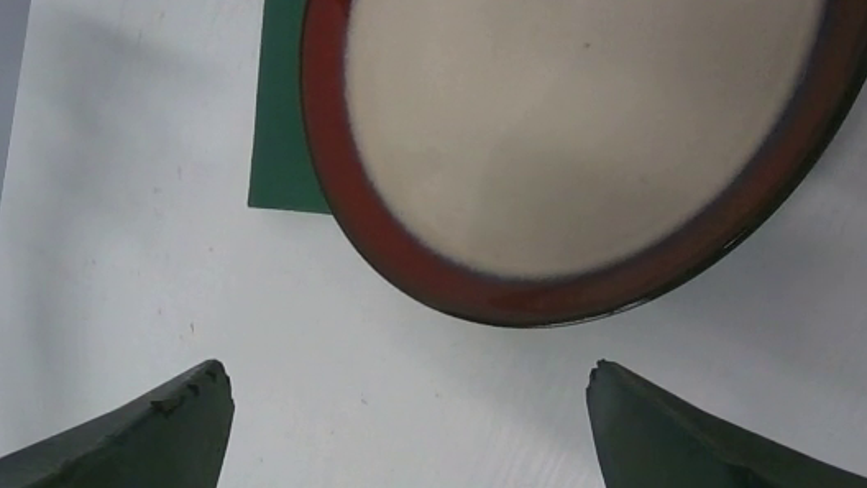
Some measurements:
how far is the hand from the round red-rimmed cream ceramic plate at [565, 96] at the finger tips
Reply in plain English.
From the end effector fingertips to the round red-rimmed cream ceramic plate at [565, 96] it is 115 mm.
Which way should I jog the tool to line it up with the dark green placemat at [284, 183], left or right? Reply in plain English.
The side of the gripper that the dark green placemat at [284, 183] is on is the left.
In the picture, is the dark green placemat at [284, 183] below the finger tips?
No.
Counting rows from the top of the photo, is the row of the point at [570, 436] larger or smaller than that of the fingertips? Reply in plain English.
The row number is larger for the point at [570, 436].
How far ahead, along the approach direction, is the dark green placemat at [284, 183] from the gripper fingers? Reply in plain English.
For the fingertips to be even with the dark green placemat at [284, 183], the arm must advance 151 mm.
